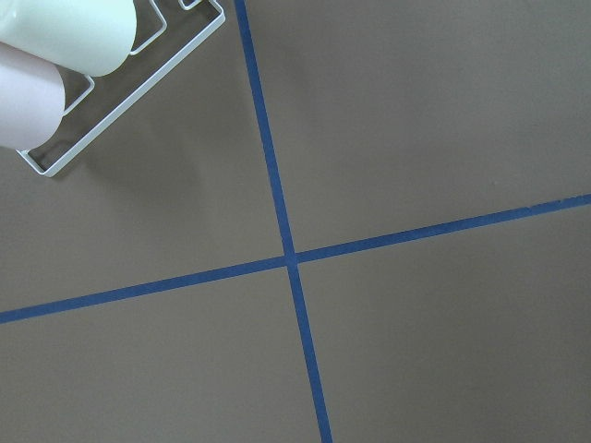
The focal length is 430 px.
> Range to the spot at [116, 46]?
0.306 m
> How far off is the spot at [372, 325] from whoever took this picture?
0.399 m
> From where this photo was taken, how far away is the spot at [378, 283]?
0.401 m
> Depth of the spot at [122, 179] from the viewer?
0.398 m
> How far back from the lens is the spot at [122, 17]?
0.299 m
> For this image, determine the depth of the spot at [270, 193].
0.402 m
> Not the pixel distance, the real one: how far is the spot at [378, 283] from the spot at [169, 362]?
0.204 m
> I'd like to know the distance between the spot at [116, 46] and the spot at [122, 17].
0.020 m
